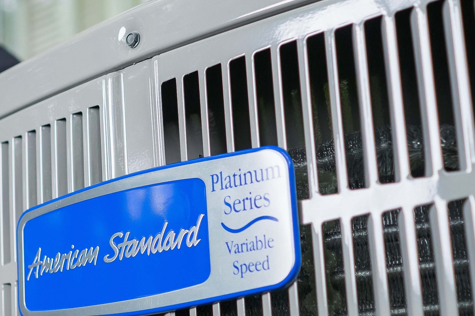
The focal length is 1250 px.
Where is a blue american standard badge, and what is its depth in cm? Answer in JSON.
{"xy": [160, 239], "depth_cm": 77.6}
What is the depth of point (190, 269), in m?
0.767
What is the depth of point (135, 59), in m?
0.811
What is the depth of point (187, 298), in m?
0.767
